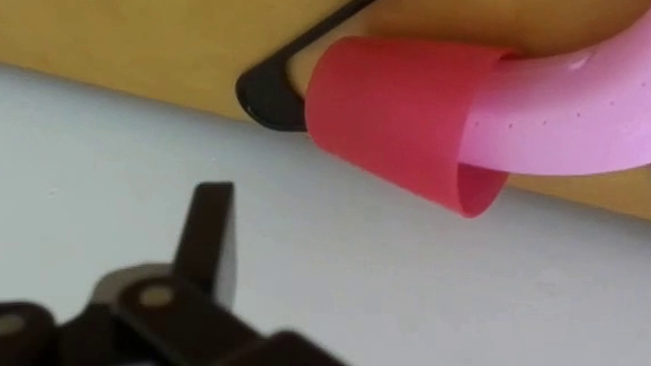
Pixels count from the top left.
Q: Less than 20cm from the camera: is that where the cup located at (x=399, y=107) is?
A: Nope
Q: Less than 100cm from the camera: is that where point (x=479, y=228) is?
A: Yep
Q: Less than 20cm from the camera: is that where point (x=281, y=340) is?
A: Yep
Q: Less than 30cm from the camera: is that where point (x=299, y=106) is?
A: Nope
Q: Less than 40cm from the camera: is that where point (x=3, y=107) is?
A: Nope
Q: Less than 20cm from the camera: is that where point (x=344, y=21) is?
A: Nope
